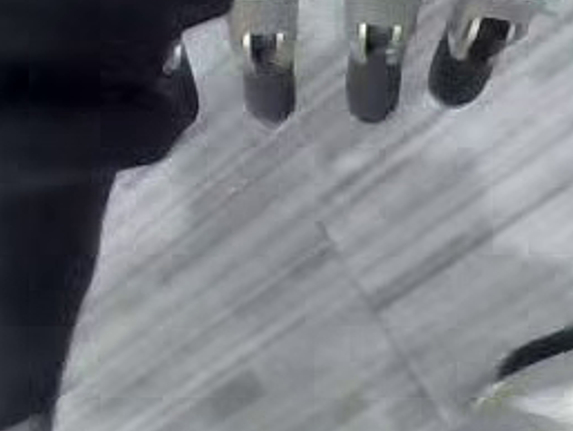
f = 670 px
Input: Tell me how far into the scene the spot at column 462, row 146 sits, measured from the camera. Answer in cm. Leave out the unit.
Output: 55
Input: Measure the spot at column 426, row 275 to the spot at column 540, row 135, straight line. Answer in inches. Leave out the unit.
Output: 6
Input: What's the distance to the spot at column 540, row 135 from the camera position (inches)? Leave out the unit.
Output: 21
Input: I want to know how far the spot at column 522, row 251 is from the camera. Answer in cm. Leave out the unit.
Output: 54
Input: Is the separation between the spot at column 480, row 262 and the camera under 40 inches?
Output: yes
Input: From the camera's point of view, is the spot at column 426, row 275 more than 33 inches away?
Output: no
